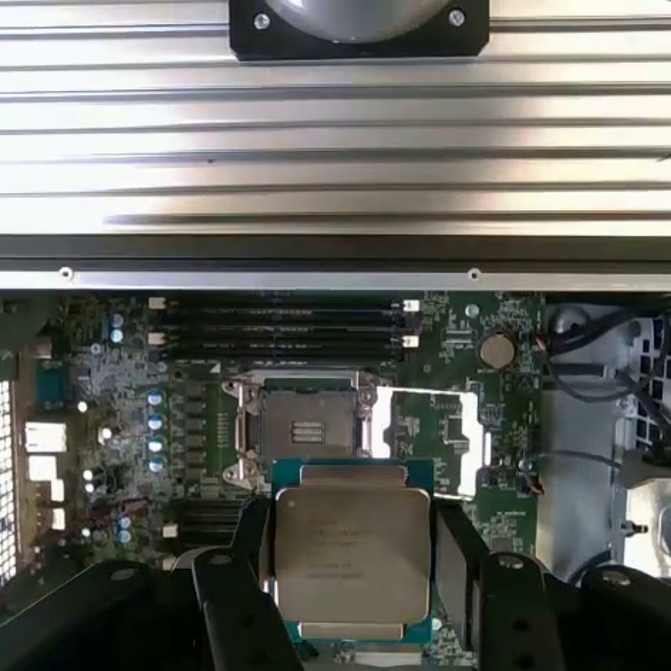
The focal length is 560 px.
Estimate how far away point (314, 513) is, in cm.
15.6
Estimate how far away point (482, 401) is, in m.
0.346
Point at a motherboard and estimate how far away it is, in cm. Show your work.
Position in the image: (191, 390)
Edges: (73, 430), (538, 430)
Apparent size = 538 - 73 = 465 px
Actual size ≈ 28.4 cm
Depth = focal length * actual size / apparent size = 560 * 28.4 / 465 = 34.2 cm
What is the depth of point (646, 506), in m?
0.265
